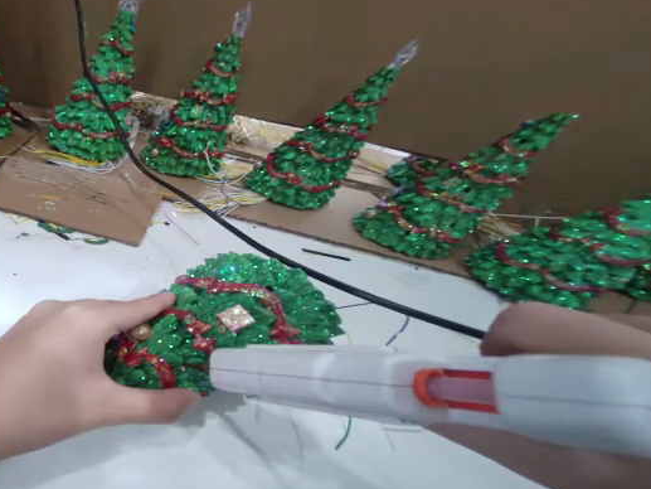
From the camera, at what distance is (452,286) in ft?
1.667

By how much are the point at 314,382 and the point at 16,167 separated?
1.279ft

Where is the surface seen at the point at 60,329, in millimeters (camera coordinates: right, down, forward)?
(-91, 43, 134)

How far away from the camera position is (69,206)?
1.095ft

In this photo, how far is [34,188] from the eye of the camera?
0.329 metres

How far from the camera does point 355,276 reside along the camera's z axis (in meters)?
0.451

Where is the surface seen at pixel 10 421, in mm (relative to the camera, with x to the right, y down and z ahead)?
(-98, 85, 107)

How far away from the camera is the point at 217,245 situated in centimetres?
40.6

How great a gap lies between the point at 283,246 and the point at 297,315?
0.223 metres

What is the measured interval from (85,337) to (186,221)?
28.7 centimetres

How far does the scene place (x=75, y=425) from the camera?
126mm

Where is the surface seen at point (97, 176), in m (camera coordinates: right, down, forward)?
(-0.210, -0.105, 0.394)

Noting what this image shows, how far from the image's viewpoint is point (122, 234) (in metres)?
0.341

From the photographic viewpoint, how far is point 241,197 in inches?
19.10

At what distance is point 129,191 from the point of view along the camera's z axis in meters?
0.394
